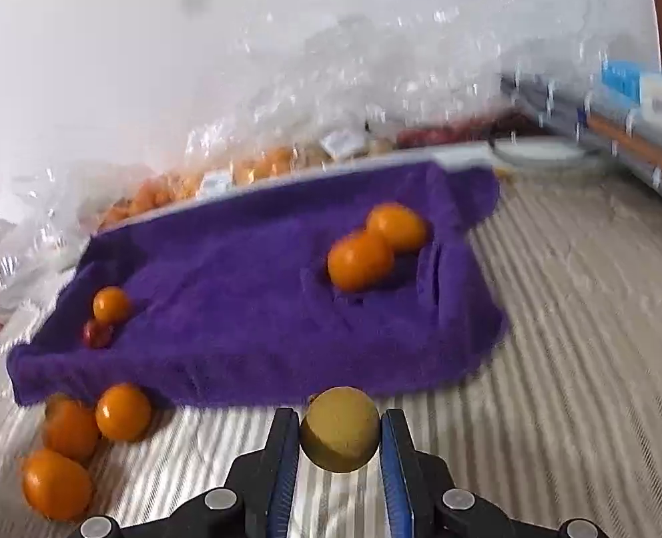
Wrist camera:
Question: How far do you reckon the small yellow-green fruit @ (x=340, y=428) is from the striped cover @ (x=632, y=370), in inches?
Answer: 6.0 in

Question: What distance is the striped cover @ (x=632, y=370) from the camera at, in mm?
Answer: 157 mm

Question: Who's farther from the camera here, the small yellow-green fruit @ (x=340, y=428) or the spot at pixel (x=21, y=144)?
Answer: the spot at pixel (x=21, y=144)

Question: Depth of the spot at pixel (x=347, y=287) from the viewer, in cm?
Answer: 24.4 cm

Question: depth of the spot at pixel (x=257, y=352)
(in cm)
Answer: 19.0 cm

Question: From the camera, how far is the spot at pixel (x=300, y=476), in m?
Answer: 0.166 m

